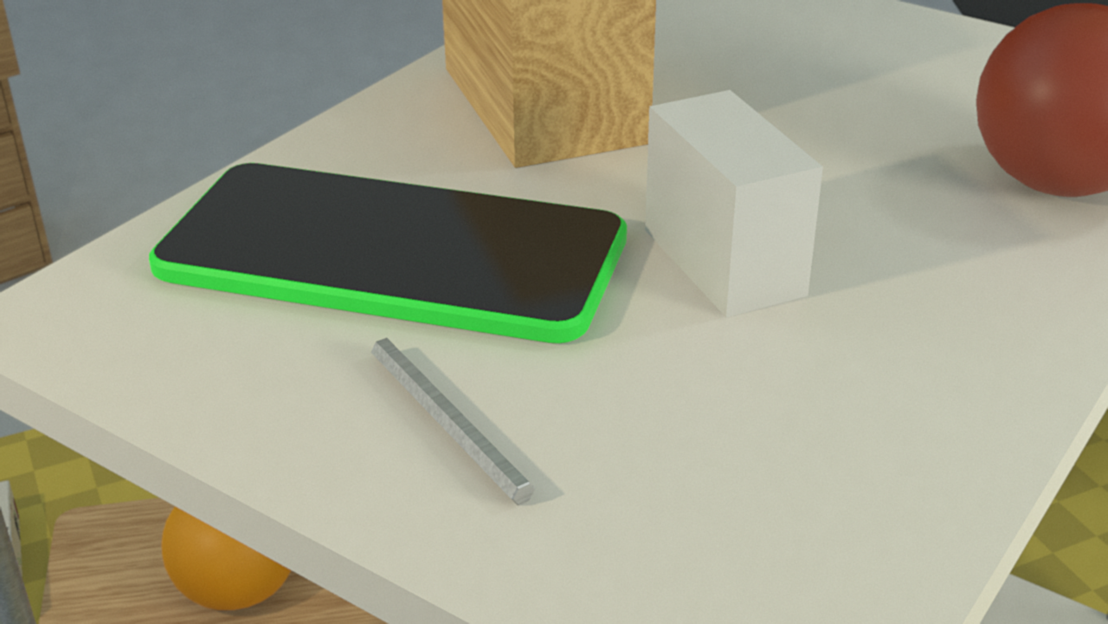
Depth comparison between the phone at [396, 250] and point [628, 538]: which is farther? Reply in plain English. Between the phone at [396, 250] and point [628, 538], the more distant from the lens is the phone at [396, 250].
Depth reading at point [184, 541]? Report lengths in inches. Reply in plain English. Point [184, 541] sits 29.3 in from the camera.
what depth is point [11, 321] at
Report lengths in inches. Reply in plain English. From the viewpoint of this photo, point [11, 321] is 17.6 in away.
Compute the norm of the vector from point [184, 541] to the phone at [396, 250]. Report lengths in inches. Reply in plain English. A straight line from point [184, 541] to the phone at [396, 250] would be 13.5 in long.
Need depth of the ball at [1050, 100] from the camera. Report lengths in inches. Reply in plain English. Along the camera's viewing axis, the ball at [1050, 100] is 18.4 in out.
